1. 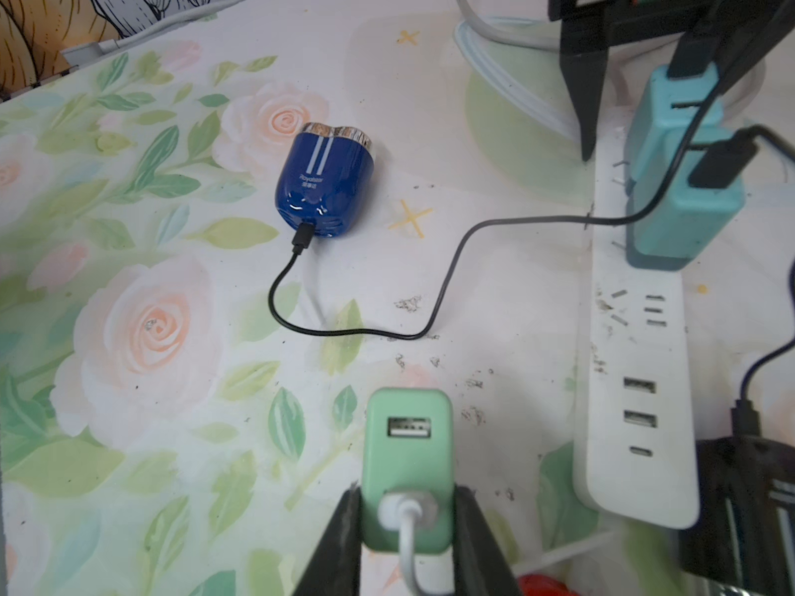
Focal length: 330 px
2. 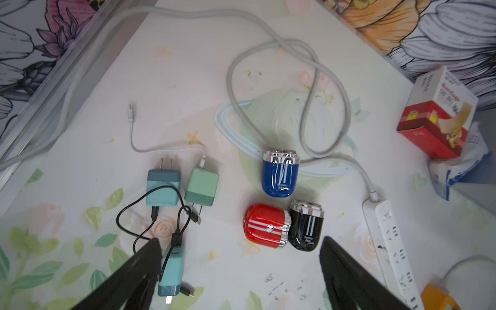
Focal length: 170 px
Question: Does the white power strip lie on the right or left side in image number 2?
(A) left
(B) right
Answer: B

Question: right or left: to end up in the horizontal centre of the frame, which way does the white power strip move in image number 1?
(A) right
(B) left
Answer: B

